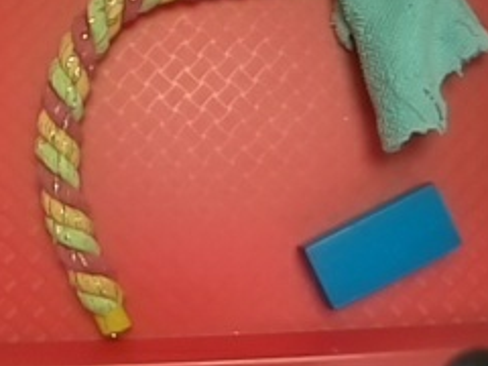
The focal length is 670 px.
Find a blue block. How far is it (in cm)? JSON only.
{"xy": [385, 242], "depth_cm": 27.3}
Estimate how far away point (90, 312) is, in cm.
28.4
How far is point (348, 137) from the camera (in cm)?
29.2
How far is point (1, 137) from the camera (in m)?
0.290
